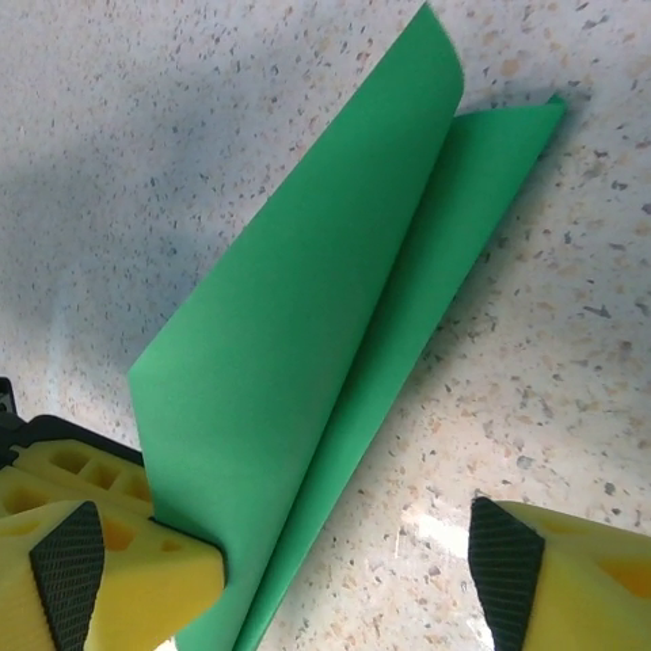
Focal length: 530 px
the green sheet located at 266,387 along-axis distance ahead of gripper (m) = 0.03
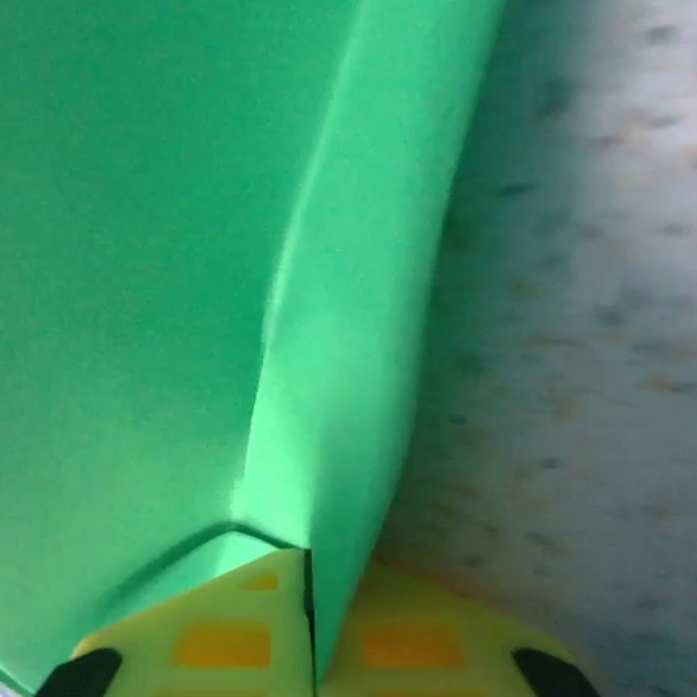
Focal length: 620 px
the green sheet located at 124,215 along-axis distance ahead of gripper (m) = 0.01
